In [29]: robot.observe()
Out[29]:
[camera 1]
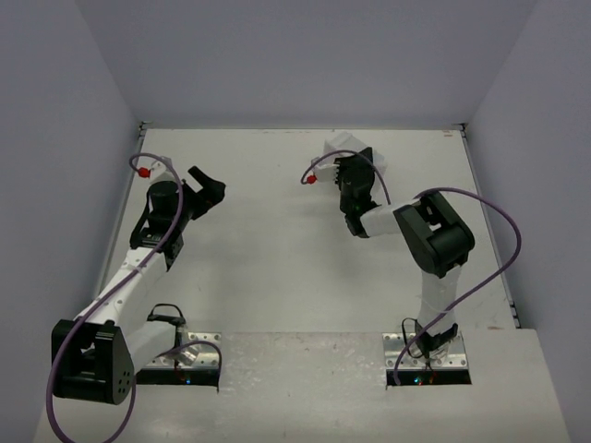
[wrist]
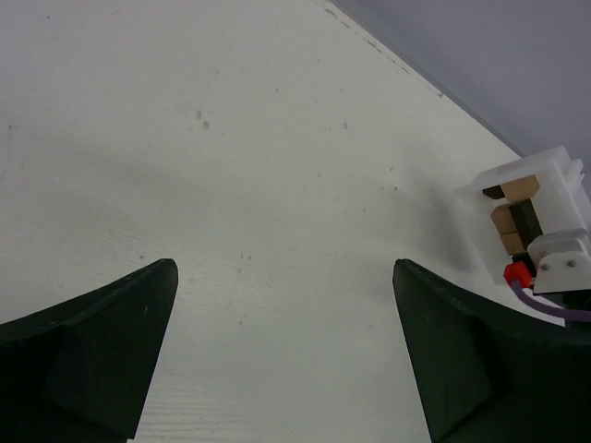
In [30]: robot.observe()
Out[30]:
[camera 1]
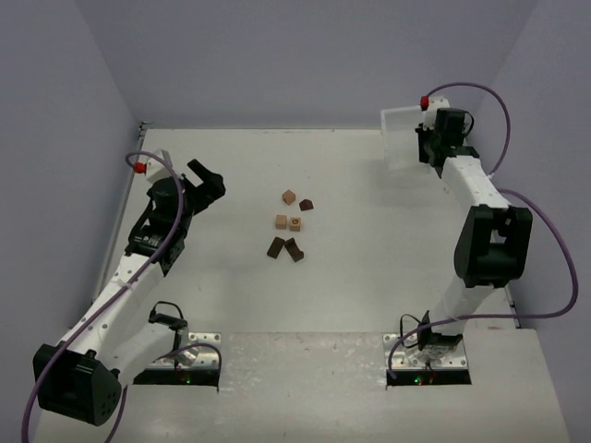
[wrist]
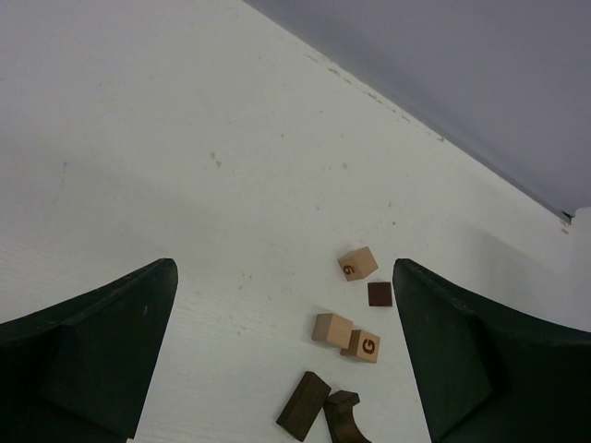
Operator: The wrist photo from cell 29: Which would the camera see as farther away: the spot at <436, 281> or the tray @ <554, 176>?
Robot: the tray @ <554, 176>
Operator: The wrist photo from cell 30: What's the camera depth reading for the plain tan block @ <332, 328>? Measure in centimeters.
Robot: 38 cm
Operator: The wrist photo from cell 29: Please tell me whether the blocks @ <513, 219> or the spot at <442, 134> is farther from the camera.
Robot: the spot at <442, 134>
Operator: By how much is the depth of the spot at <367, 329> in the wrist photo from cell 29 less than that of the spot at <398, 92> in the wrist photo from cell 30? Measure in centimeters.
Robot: 19 cm
